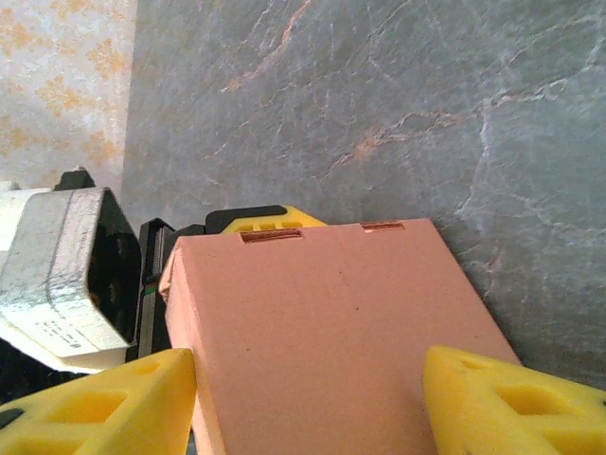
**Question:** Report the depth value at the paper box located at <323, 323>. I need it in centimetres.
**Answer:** 10 cm

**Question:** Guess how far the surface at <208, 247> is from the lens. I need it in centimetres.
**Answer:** 11 cm

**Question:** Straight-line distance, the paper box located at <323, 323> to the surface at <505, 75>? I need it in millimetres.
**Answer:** 111 mm

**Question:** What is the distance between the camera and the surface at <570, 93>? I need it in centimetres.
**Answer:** 12 cm

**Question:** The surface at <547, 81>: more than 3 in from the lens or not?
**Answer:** yes

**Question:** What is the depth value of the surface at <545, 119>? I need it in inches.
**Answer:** 5 in

